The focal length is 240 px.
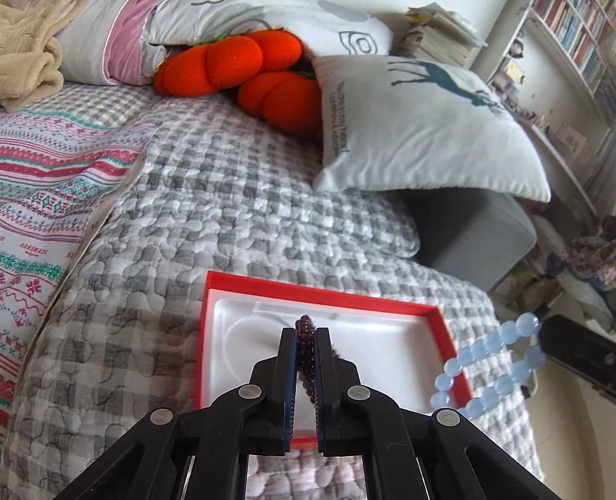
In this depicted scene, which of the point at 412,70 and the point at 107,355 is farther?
the point at 412,70

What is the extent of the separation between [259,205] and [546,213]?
1.447 m

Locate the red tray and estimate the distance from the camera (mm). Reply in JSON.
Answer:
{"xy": [320, 294], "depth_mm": 183}

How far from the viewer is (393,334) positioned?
0.672ft

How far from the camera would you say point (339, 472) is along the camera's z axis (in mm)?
152

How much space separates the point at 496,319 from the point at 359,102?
40.3 centimetres

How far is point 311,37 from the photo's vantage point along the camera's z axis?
0.531 meters

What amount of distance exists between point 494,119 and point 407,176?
20.7cm

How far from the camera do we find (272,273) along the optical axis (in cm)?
25.3

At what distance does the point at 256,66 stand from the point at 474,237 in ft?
1.768

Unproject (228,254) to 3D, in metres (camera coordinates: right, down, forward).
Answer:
(-0.072, -0.004, 0.245)

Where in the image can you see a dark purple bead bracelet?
(305, 322)

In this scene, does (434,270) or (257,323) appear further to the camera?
(434,270)

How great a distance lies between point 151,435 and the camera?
0.186 ft

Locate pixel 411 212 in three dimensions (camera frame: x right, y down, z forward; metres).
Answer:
(0.190, -0.086, 0.501)

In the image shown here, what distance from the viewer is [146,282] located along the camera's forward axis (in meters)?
0.193

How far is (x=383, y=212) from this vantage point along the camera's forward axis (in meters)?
0.454

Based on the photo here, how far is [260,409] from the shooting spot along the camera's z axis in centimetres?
7.6

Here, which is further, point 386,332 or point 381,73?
point 381,73
